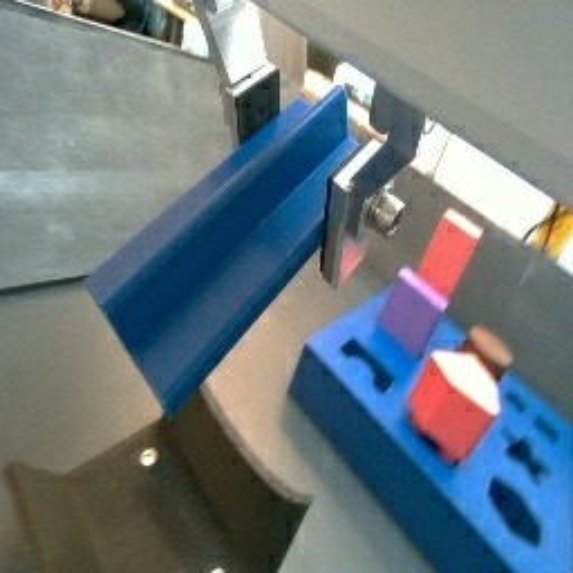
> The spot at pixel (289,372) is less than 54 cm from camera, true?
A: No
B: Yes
B
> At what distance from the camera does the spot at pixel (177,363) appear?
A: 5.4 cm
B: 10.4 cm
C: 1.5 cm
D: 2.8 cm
B
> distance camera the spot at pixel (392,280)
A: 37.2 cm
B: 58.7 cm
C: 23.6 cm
B
